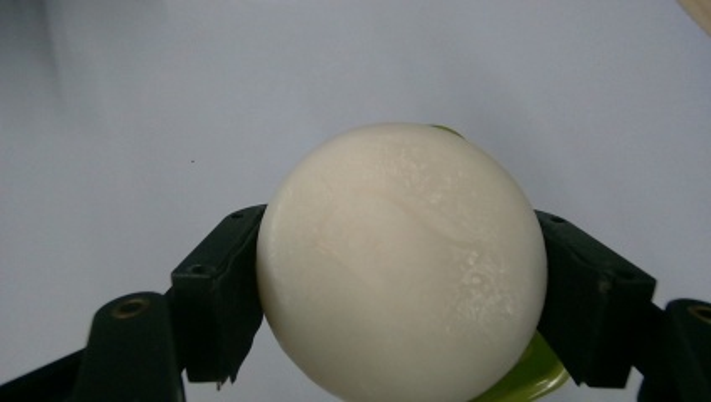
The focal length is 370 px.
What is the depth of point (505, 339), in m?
0.07
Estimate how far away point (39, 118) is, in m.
0.23
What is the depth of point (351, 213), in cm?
7.1
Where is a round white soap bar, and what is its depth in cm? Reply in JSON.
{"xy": [401, 252], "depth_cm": 6.8}
